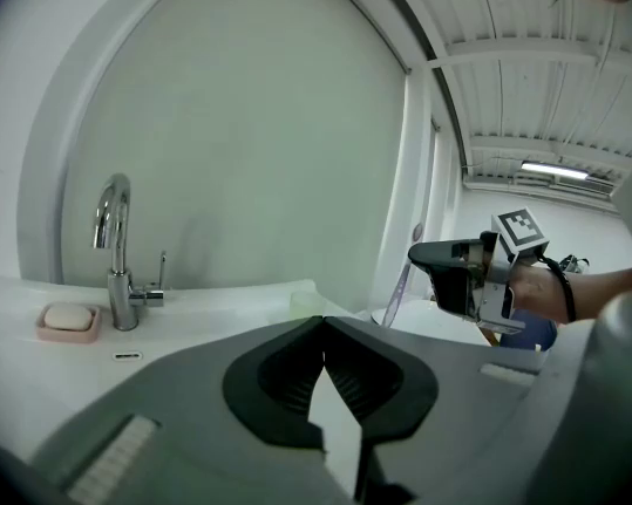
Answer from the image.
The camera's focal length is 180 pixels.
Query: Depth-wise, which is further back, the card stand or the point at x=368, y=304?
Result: Card stand not found.
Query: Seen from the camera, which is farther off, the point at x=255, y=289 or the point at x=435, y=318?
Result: point at x=435, y=318
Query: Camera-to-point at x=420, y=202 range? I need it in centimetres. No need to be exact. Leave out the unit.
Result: 118
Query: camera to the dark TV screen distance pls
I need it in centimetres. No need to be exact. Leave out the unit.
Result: Dark TV screen not visible.
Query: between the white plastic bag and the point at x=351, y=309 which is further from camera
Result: Not in view.
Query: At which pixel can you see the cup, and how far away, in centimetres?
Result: x=306, y=301, 38 cm
